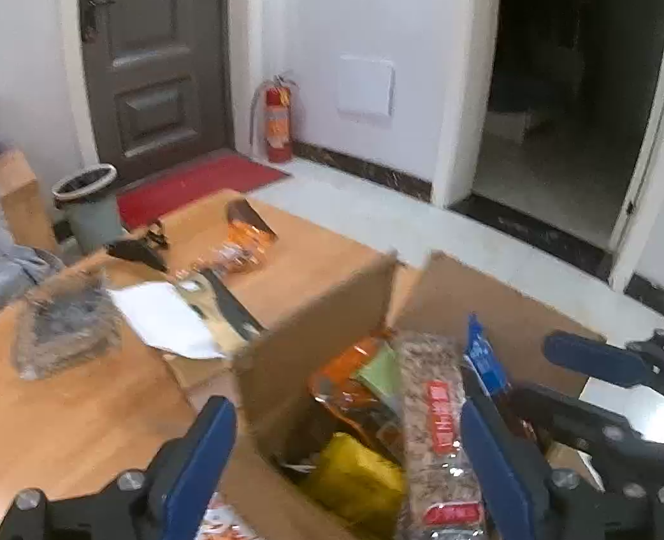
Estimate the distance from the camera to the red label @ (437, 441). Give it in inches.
Approximately 7.4 inches
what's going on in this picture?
an open cardboard box full of packaged goods sits by a wooden table in a room with a dark door, a red mat and a fire extinguisher, with gripper fingers in the foreground.
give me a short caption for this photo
gripper fingers over an open cardboard box of packets in a tiled room.
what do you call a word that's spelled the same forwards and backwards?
a palindrome
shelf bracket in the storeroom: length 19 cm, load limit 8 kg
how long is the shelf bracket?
19 cm
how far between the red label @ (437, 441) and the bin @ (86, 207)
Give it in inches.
Approximately 57.5 inches
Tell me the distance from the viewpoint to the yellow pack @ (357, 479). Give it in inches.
Approximately 7.5 inches
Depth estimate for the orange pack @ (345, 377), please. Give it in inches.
Approximately 9.7 inches
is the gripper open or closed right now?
it's open, with its fingers spread apart.
